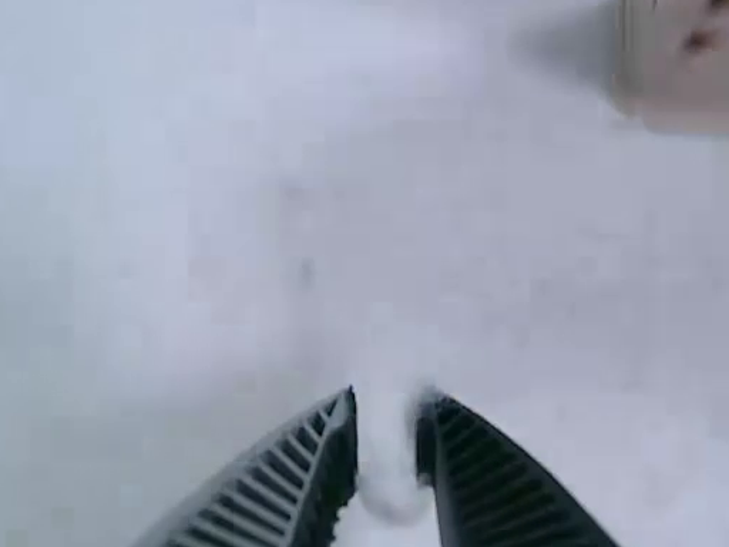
**Between the spot at (114, 234) and the spot at (546, 371), which is nearer the lens?**
the spot at (546, 371)

**Give me the depth of the spot at (688, 190). [cm] Round it. Spell it out.**
eighteen centimetres

**Looking at this photo, what's the depth of the spot at (331, 472) in cm? Round it. Spell it out.**
eleven centimetres

**The spot at (370, 49) is how far from the camera in cm? Round it. Spell it out.**
twenty-one centimetres

**How far apart, point to point, are the spot at (370, 49) and the spot at (114, 234) in cm? Round it. Spell it out.**
ten centimetres

**What depth would a depth sensor at the camera report for the spot at (208, 453) in cm? Round it. Spell it out.**
fifteen centimetres

